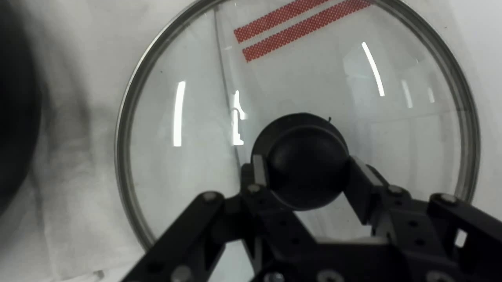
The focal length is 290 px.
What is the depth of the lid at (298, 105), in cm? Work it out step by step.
Actual span ≈ 24.5 cm
Endpoints: (117, 131), (466, 81)
Span in the image = √((466 - 117)² + (131 - 81)²) = 353 px
Distance from the camera = focal length · actual span / span in the image = 290 · 24.5 / 353 = 20.1 cm
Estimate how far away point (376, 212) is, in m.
0.131
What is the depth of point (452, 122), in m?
0.210
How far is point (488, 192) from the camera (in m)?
0.216
